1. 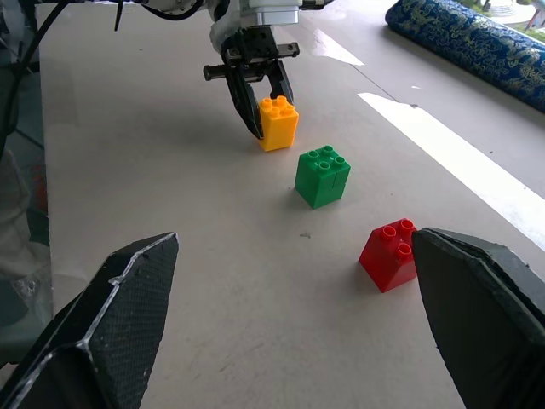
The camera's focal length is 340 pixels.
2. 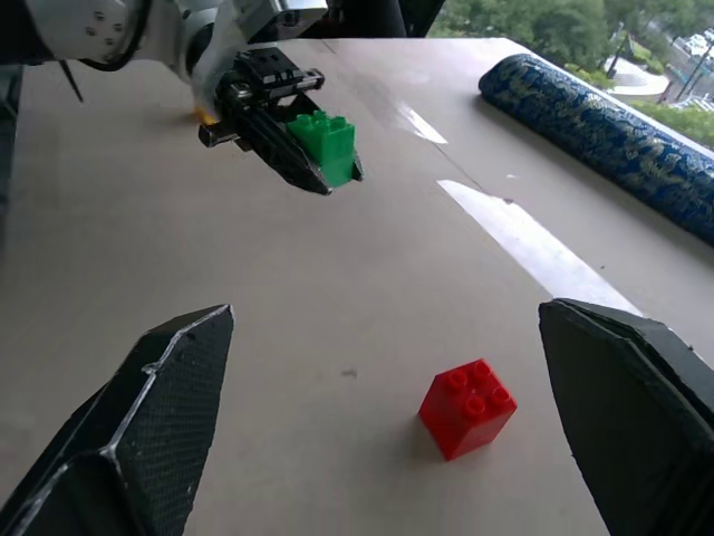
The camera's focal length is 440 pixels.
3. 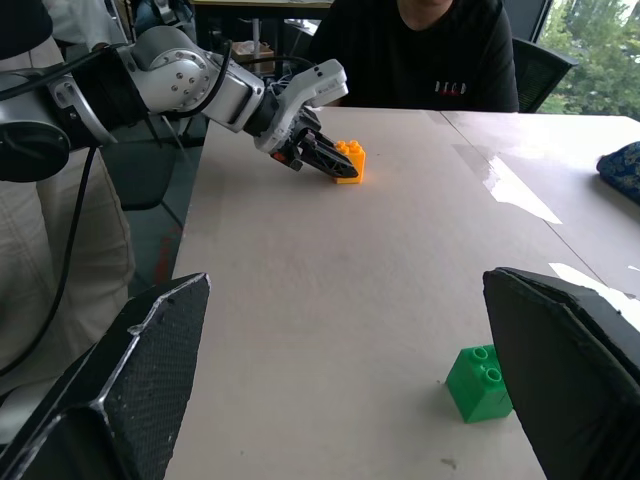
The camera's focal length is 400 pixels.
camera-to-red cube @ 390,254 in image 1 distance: 21.8 cm
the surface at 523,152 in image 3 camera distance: 60.5 cm
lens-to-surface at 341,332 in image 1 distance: 21.2 cm
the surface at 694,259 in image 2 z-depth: 41.5 cm
